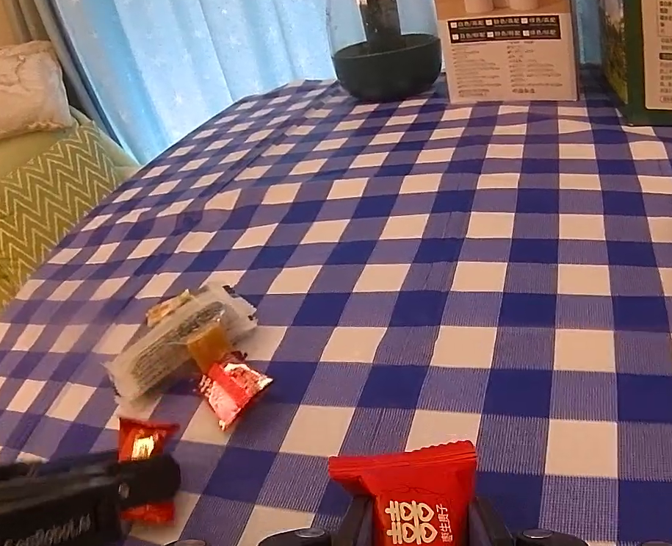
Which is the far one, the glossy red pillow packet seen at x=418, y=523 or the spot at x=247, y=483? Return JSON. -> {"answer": "spot at x=247, y=483"}
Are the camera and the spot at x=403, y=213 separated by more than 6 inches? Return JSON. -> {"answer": true}
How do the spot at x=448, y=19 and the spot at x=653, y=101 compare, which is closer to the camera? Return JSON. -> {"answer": "spot at x=653, y=101"}
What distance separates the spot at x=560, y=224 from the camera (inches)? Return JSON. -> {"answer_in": 12.5}
